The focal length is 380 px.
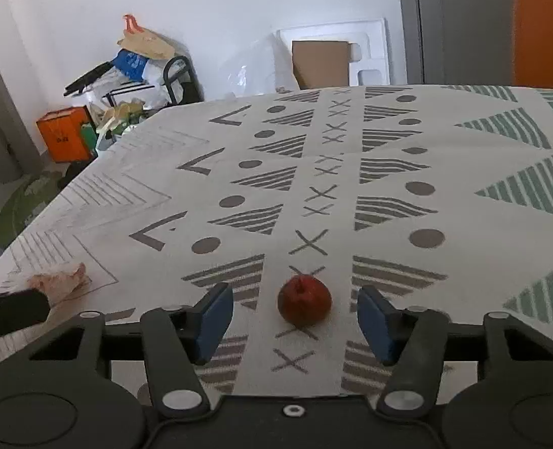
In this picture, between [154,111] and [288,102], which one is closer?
[288,102]

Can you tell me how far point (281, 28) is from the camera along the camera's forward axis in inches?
57.72

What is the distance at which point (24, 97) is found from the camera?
2.062 m

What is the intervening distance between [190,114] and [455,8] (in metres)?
1.299

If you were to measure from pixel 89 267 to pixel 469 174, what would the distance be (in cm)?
26.6

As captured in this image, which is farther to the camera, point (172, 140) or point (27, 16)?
point (27, 16)

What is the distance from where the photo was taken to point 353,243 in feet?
0.662

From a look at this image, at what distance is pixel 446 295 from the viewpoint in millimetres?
167

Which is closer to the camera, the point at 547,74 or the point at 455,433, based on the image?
the point at 455,433

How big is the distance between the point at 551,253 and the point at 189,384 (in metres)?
0.189

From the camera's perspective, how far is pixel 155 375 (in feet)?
0.215

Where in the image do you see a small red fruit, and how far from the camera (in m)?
(304, 301), 0.170 m

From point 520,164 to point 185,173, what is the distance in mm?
260

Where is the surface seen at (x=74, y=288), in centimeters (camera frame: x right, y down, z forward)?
(-13.4, 4.4, 22.4)

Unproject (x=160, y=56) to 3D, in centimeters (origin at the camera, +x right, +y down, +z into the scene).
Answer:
(-53.7, -75.6, 155.2)

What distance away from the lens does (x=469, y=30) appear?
3.965 feet

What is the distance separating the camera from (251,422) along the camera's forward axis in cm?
5.4

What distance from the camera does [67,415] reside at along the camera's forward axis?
0.049m
